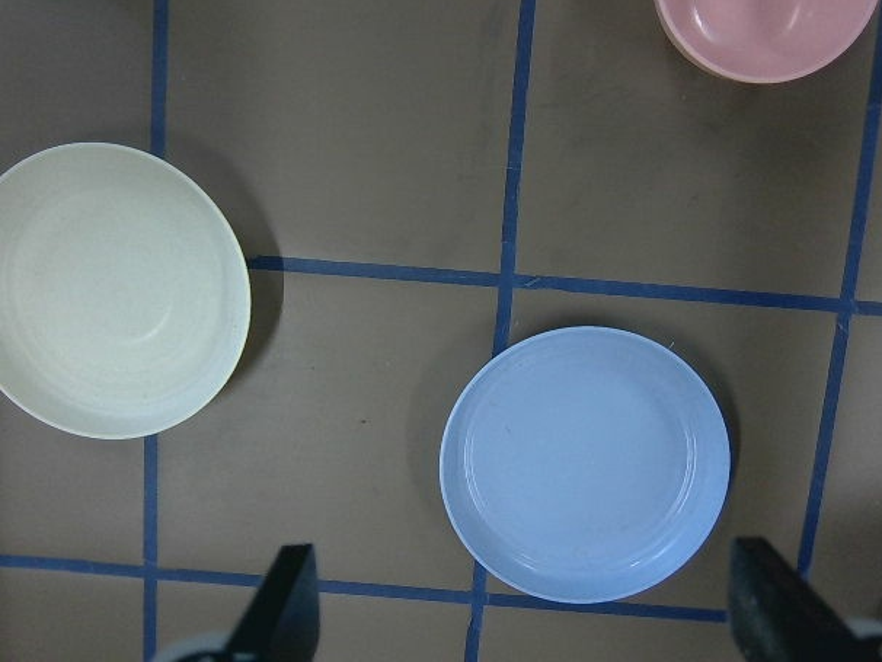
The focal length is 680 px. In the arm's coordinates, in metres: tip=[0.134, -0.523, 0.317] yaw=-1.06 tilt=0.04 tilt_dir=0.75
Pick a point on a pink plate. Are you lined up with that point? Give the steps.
Pink plate: pixel (751, 22)
Going straight down, the gripper lands at: (492, 363)
Gap right in the picture ≈ 0.174 m
Gap up in the picture ≈ 0.221 m
Picture right, in the arm's axes = (cos(yaw), sin(yaw)) = (cos(-1.06), sin(-1.06)) = (0.489, -0.872)
Picture up, in the arm's axes = (-sin(yaw), cos(yaw)) = (0.872, 0.489)
Move = gap right × picture right + gap up × picture up = 0.174 × (0.489, -0.872) + 0.221 × (0.872, 0.489) = (0.278, -0.044) m
New position = tip + move = (0.134, -0.523) + (0.278, -0.044) = (0.412, -0.567) m
Distance to move = √(0.278² + (-0.044)²) = 0.281 m
Lined up (within 0.02 m)? 0.281 ≥ 0.02, so no
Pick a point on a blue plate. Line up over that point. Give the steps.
Blue plate: pixel (587, 454)
Going straight down, the gripper lands at: (492, 363)
Gap right in the picture ≈ 0.067 m
Gap up in the picture ≈ -0.069 m
Picture right, in the arm's axes = (cos(yaw), sin(yaw)) = (cos(-1.06), sin(-1.06)) = (0.489, -0.872)
Picture up, in the arm's axes = (-sin(yaw), cos(yaw)) = (0.872, 0.489)
Move = gap right × picture right + gap up × picture up = 0.067 × (0.489, -0.872) + (-0.069) × (0.872, 0.489) = (-0.027, -0.092) m
New position = tip + move = (0.134, -0.523) + (-0.027, -0.092) = (0.107, -0.615) m
Distance to move = √((-0.027)² + (-0.092)²) = 0.096 m
Lined up to begin with (within 0.02 m)? 0.096 ≥ 0.02, so no
